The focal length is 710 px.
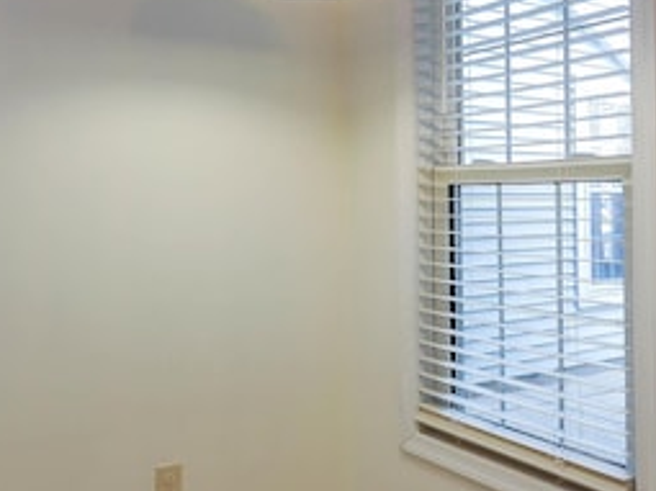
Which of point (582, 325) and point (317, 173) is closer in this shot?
point (582, 325)

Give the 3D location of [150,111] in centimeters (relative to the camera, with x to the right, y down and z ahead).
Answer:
(-54, -40, 208)

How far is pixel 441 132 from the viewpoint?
225 cm

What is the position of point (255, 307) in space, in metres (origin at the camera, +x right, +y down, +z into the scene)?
(-0.25, 0.20, 2.34)

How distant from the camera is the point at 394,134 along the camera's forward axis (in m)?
2.34

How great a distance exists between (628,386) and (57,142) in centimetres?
157

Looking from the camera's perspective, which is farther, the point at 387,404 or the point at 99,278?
the point at 387,404

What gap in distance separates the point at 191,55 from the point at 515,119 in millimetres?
965

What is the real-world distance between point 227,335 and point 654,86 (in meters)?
1.35

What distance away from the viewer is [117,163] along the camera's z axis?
79.8 inches

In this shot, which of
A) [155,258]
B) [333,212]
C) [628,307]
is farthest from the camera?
[333,212]

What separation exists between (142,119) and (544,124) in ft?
3.64

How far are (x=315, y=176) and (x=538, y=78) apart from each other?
0.80 m

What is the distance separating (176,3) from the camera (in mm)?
2131

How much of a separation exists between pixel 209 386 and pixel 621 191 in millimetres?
1280

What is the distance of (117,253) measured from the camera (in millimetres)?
2040

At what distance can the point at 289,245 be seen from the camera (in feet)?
7.90

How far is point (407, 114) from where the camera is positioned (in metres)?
2.29

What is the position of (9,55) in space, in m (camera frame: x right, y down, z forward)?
(-0.88, -0.52, 1.83)

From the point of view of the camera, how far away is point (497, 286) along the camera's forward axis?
83.6 inches

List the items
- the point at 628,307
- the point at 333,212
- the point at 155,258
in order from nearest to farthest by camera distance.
the point at 628,307 → the point at 155,258 → the point at 333,212

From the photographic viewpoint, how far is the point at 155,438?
2141 millimetres
